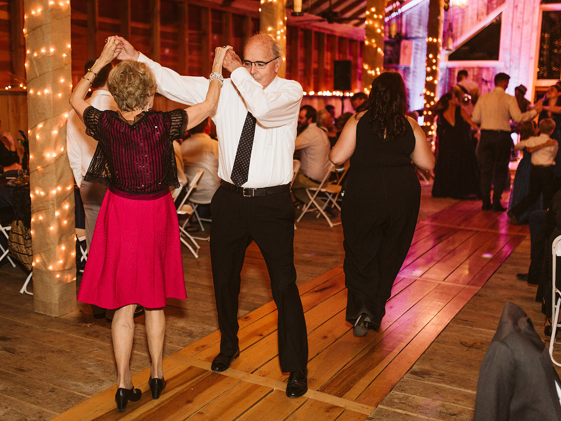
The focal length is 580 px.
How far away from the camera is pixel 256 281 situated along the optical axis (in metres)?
4.59

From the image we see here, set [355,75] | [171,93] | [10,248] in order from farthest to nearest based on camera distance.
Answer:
[355,75] > [10,248] > [171,93]

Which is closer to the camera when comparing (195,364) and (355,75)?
(195,364)

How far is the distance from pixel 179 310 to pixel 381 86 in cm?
197

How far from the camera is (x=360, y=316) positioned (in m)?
3.51

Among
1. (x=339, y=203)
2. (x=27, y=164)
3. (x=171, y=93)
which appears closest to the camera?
(x=171, y=93)

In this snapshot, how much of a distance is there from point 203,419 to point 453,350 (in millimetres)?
1571

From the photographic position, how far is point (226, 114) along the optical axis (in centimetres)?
265

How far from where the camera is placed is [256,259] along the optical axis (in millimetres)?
5270

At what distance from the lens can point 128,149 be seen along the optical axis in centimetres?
237

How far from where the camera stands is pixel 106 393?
108 inches

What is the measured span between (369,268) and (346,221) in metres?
0.32

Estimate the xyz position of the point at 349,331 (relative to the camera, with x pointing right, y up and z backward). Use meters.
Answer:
(0.43, -0.75, -3.57)

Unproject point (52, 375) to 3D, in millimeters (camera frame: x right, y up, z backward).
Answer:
(-1158, -840, -2925)

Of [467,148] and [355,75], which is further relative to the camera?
[355,75]

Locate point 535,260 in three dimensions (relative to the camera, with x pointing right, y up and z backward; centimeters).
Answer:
(190, -37, -428)

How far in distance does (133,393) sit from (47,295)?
1.44 metres

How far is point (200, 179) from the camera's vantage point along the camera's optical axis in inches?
234

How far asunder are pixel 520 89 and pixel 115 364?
24.6 ft

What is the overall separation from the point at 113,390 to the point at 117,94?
1418 millimetres

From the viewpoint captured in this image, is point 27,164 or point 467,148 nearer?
point 27,164

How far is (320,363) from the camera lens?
3.11 meters

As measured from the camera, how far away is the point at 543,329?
12.2 feet
